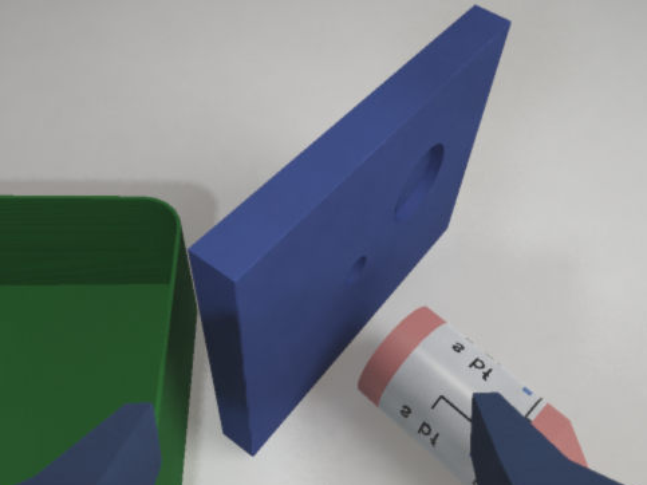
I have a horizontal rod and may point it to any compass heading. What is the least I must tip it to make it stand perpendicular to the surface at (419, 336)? 89°
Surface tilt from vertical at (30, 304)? 90°
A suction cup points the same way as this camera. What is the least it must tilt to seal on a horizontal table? 38°
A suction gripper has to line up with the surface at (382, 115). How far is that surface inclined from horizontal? 0°
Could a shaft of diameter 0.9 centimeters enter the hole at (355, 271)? Yes
